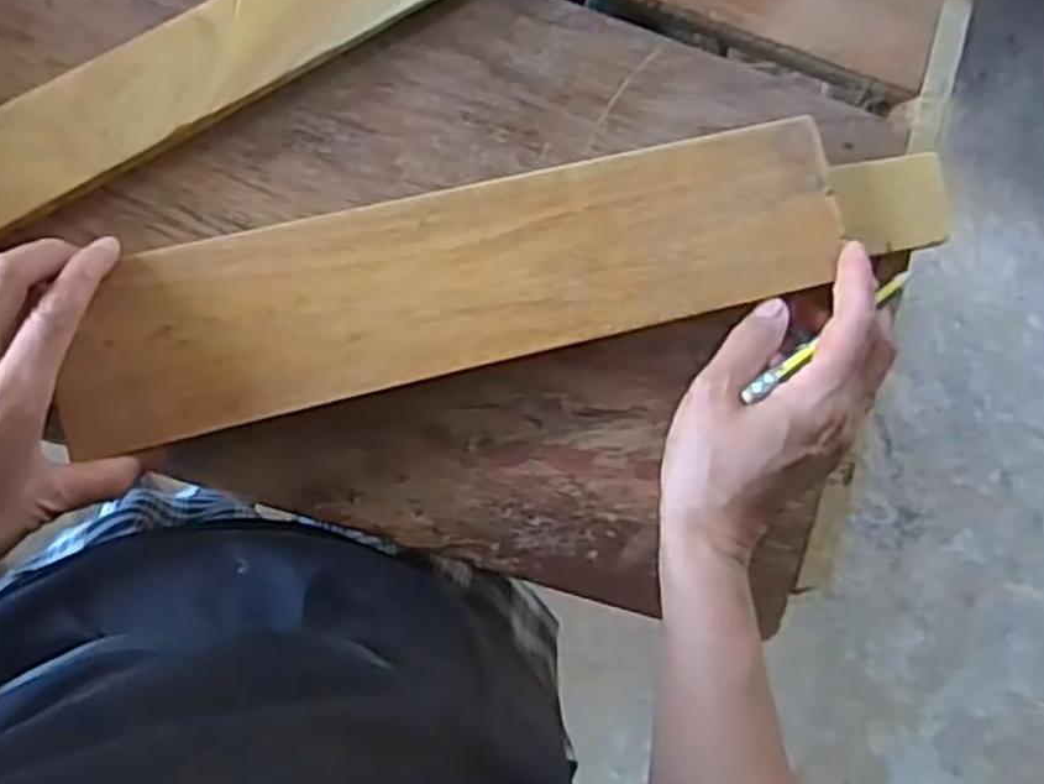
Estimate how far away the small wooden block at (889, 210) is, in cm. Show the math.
Opposite edges: (839, 214), (947, 196)
Physical size: about 5.5 cm
Size in pixels = sqrt((947 - 839)^2 + (214 - 196)^2) = 109 px
Focal length: about 950 px
Depth = focal length * physical size / size in pixels = 950 * 5.5 / 109 = 47.9 cm
